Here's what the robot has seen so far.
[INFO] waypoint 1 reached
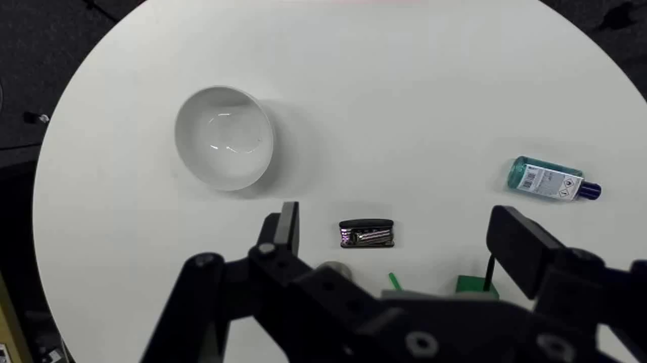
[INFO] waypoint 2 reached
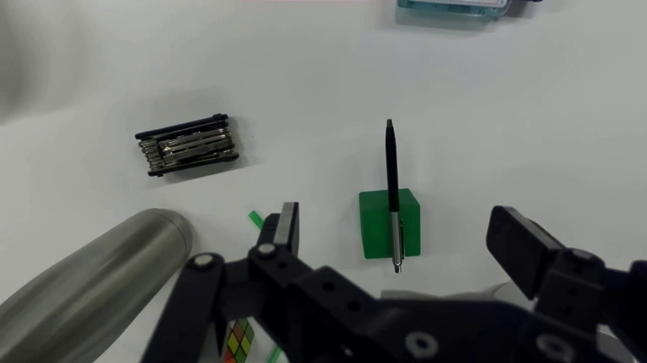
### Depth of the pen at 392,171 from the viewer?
Roughly 11 inches from the viewpoint.

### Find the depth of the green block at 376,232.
That's 12 inches.

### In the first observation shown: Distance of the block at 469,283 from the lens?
It's 22 inches away.

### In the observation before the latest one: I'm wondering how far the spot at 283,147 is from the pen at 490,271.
I'd say 15 inches.

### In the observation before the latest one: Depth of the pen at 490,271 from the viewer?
The pen at 490,271 sits about 20 inches away.

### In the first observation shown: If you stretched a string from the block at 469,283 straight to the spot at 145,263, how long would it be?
Straight line: 24 inches.

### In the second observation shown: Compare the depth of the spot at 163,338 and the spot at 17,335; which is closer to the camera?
Pretty sure it's the spot at 163,338.

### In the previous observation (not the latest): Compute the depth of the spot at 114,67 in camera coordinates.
I'd say 23 inches.

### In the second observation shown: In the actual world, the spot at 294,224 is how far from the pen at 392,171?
roughly 6 inches

